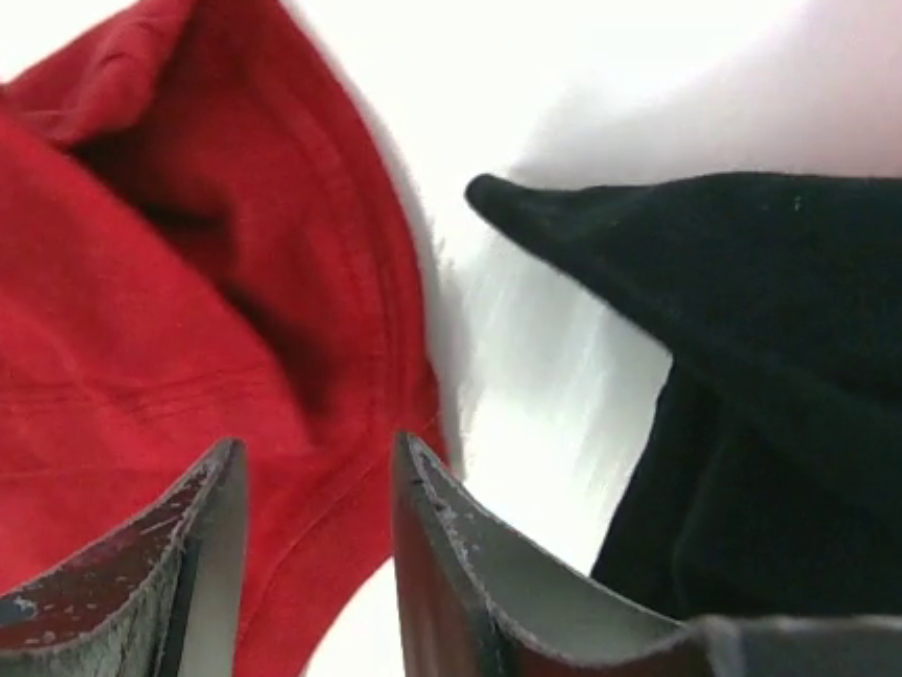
Give the horizontal offset in the image from the fingertips to the black t-shirt at x=800, y=379. Roughly is fine.
76 mm right
